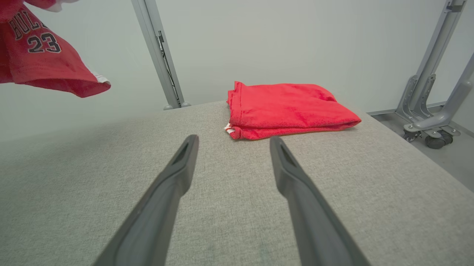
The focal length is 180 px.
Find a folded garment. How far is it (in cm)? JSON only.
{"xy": [289, 111], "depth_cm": 29.6}
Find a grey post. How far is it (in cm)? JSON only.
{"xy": [159, 55], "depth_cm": 59.9}
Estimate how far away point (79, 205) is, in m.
0.21
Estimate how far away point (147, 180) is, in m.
0.23
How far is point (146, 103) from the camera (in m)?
0.68
